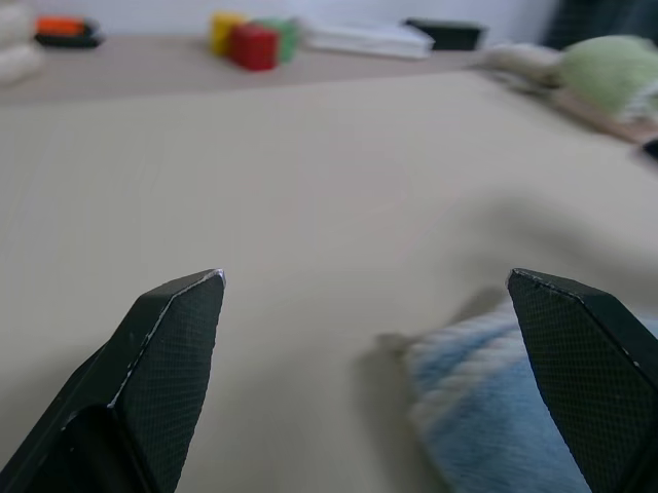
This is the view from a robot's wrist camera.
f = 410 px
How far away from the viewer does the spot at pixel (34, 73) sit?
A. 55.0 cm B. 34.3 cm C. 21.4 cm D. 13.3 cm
B.

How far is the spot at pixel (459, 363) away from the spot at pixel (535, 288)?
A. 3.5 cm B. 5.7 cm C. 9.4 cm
B.

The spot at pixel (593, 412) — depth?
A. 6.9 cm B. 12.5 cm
A.

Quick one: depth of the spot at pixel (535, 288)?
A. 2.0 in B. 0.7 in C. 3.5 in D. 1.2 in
C.

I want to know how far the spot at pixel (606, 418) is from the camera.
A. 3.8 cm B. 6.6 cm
B.

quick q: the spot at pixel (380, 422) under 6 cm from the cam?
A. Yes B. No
B.

